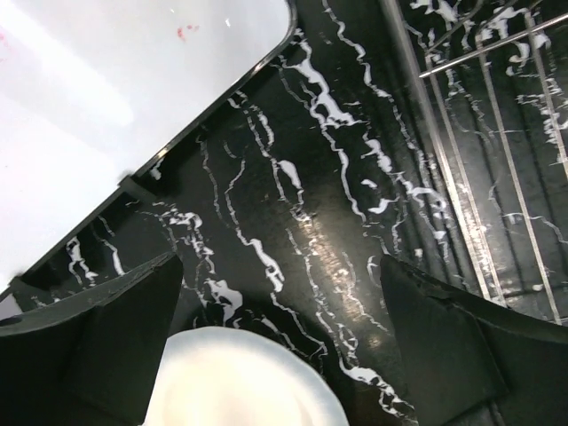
How far are the gripper fingertips from the whiteboard at (105,79) in cm? Just the number. 19.6
how much further forward from the jaw tips to the white plate at (222,376)
Report lengths in cm. Just the number. 1.3
Which way is the white plate at (222,376), left or right of the gripper jaws? left
